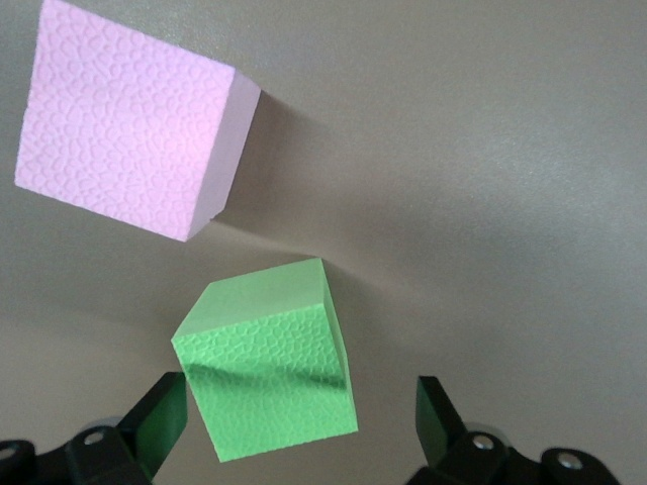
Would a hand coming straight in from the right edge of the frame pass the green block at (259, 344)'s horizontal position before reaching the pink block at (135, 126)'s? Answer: yes
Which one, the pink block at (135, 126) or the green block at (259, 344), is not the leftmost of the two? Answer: the green block
